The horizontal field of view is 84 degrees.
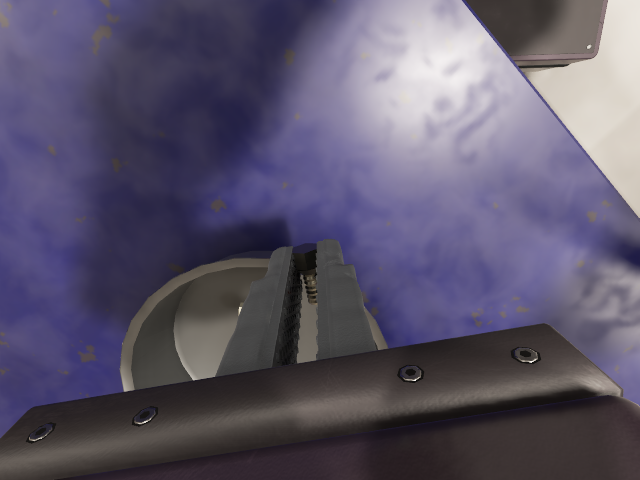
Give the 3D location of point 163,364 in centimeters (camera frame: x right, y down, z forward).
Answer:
(-12.5, 10.0, 28.7)

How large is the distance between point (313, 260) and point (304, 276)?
0.01m

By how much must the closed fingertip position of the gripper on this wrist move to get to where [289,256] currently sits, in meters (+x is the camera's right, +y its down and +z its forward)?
(-0.009, -0.005, -0.018)

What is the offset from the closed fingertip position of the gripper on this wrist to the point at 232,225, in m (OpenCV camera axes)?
(-0.062, -0.024, 0.090)

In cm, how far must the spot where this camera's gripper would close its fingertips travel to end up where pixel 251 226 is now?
10.5

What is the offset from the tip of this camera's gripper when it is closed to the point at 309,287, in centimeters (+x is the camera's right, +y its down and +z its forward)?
(0.0, 1.1, -0.6)

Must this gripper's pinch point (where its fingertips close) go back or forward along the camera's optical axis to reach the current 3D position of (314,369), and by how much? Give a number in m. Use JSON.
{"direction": "back", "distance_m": 0.114}

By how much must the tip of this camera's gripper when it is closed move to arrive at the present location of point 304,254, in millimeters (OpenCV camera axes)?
(-2, -6, -16)

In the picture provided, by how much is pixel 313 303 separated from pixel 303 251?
0.095 ft

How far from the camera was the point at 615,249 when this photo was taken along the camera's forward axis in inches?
11.30

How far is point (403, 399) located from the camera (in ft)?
0.20

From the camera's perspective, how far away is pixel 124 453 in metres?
0.06

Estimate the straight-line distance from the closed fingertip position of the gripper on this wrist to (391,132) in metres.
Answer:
0.13

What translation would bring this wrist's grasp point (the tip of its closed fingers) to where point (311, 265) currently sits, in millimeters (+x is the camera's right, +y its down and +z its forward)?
(1, 0, -13)

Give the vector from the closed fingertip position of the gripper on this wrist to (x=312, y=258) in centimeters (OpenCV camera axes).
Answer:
(0.2, -0.4, -1.4)

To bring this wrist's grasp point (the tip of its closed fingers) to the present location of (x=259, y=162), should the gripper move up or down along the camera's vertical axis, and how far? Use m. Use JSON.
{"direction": "up", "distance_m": 0.069}

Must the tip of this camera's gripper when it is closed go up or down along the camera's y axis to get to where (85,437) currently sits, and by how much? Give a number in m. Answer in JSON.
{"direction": "down", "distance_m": 0.023}

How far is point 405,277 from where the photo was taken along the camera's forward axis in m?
0.29

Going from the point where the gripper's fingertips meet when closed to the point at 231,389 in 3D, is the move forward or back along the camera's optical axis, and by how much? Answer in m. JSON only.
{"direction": "back", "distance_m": 0.115}
